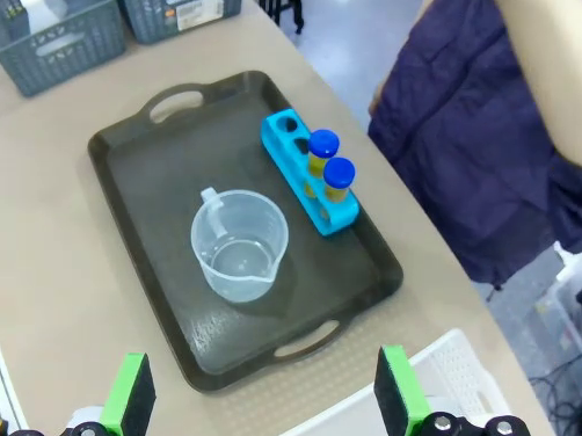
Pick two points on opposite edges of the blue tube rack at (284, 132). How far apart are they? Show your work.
Real span ≈ 17.4 cm
Opposite edges: (273, 114), (345, 227)
Span in pixels = √((345 − 273)² + (227 − 114)²) = 134 px
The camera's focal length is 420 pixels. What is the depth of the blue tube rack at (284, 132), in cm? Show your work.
Depth = focal length × real span ÷ span in pixels = 420 × 17.4 ÷ 134 = 54.5 cm
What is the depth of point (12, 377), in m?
0.460
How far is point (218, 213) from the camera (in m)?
0.447
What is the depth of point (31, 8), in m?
0.545
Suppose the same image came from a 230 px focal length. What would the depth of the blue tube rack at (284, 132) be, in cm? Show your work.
Depth = focal length × real span ÷ span in pixels = 230 × 17.4 ÷ 134 = 29.9 cm
